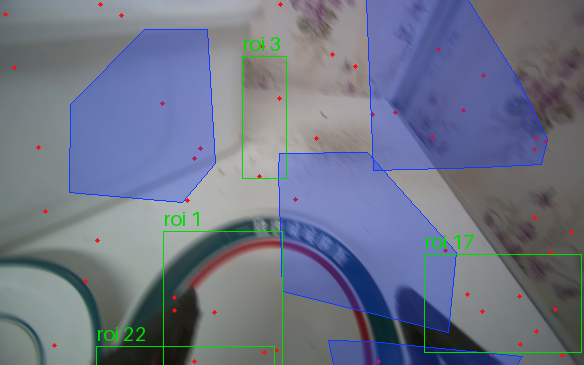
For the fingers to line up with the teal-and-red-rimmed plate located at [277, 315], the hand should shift 13 mm left.
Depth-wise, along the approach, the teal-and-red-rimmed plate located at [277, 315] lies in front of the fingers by 36 mm.
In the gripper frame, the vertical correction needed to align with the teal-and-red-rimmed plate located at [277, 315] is 70 mm down.
